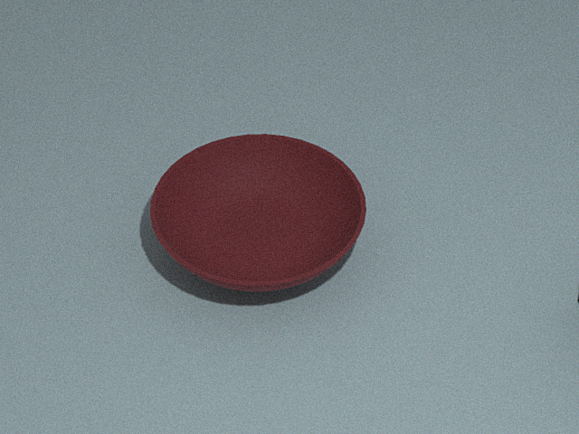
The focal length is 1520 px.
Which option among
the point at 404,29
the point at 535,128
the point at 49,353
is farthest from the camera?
the point at 404,29

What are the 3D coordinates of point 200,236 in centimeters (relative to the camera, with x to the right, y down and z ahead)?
(-5.4, 1.2, 91.9)

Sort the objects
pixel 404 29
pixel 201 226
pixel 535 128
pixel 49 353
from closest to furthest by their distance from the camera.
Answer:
pixel 49 353 < pixel 201 226 < pixel 535 128 < pixel 404 29

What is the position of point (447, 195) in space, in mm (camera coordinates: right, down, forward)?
(99, -13, 951)

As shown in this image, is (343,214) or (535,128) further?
(535,128)

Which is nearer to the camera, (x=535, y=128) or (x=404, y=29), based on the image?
(x=535, y=128)

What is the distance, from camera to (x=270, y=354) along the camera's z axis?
0.859 metres

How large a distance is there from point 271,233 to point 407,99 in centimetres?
15.8

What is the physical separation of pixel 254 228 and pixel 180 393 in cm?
13.1

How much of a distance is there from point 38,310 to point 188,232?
0.102m

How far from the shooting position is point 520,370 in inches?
33.51

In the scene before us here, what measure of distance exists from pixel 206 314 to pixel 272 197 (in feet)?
0.326

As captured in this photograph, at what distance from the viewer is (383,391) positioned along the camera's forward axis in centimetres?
84.0

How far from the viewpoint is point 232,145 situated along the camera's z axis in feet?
3.088

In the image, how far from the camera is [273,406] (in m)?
0.833

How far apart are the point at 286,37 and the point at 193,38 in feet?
0.214

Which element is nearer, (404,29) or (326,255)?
(326,255)

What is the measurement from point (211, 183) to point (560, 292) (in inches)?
8.75

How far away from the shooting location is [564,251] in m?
0.916

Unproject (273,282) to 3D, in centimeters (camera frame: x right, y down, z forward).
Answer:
(-0.9, 3.7, 85.5)

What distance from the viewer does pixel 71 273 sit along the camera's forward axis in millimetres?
904

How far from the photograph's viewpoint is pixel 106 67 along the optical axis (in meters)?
1.041

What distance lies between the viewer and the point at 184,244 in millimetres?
905
